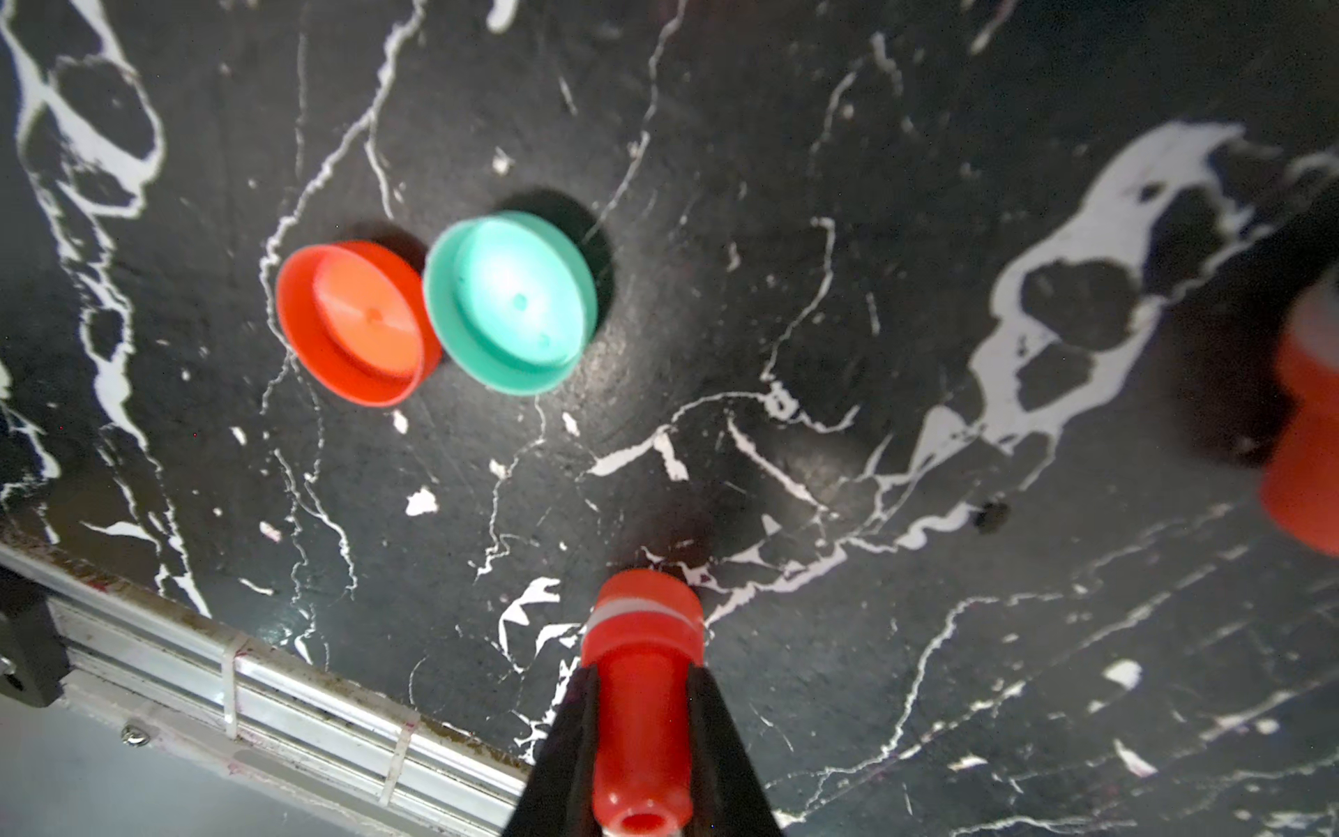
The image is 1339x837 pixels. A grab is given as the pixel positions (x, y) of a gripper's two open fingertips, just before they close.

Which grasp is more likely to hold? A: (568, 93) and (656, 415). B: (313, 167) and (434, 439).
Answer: B

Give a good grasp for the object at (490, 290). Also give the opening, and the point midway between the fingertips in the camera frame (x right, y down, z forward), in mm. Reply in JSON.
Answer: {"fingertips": [[379, 141], [489, 439]], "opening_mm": 49, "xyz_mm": [-36, -18, 81]}

